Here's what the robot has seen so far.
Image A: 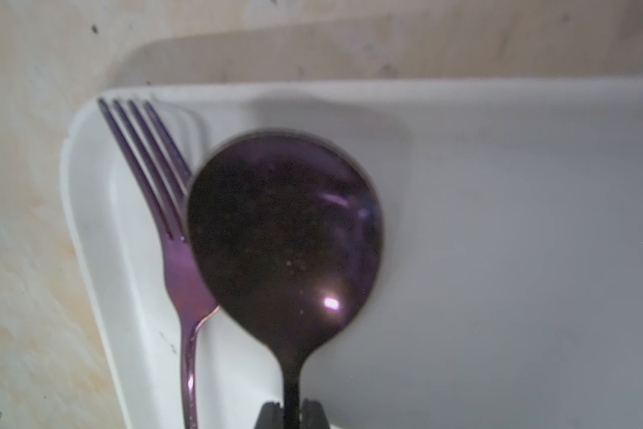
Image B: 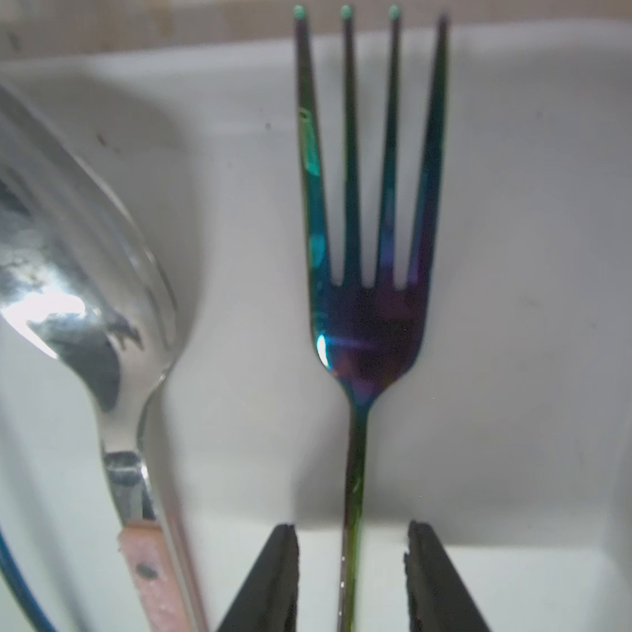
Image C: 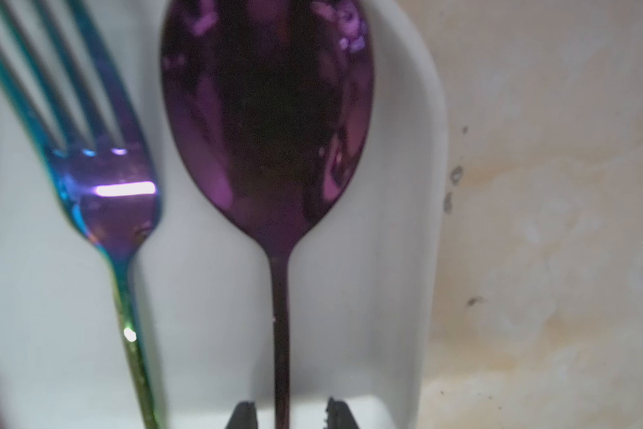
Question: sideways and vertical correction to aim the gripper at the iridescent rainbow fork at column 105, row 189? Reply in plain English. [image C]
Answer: Move the gripper 48 mm to the left and 57 mm up.

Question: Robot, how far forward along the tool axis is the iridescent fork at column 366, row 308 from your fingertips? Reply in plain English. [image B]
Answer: 5 mm ahead.

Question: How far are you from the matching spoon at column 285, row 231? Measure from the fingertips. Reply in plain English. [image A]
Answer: Approximately 51 mm.

